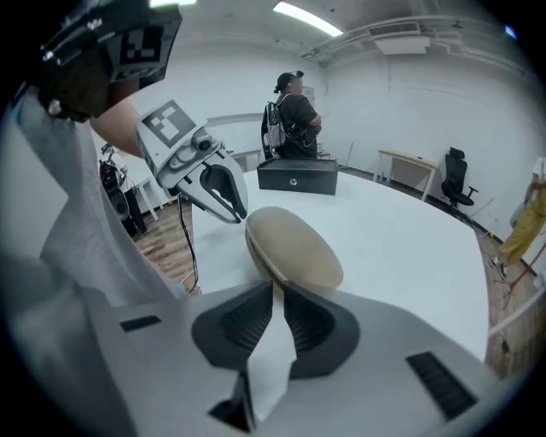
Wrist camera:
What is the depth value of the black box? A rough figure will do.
Approximately 37cm
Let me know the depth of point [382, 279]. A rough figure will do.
Approximately 16cm
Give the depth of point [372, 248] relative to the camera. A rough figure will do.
Approximately 21cm
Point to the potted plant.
Can't see any potted plant
